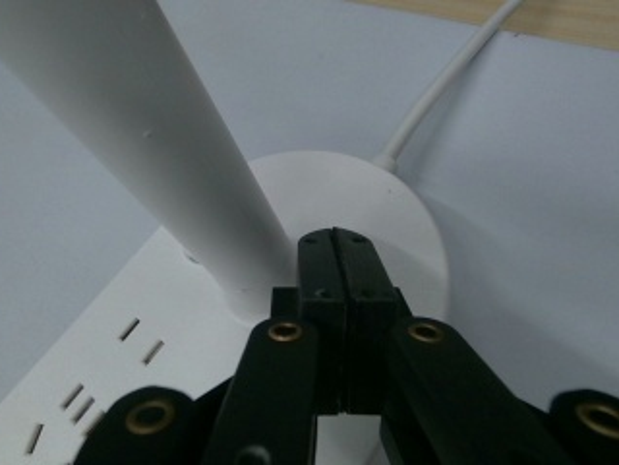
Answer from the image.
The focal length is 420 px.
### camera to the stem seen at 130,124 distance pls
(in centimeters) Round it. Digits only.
6

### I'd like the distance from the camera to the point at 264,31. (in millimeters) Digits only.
250

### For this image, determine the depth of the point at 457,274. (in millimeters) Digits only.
144

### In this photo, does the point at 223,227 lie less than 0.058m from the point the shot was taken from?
No

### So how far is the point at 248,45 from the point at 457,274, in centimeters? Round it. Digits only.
18

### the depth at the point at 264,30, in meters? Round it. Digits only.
0.25

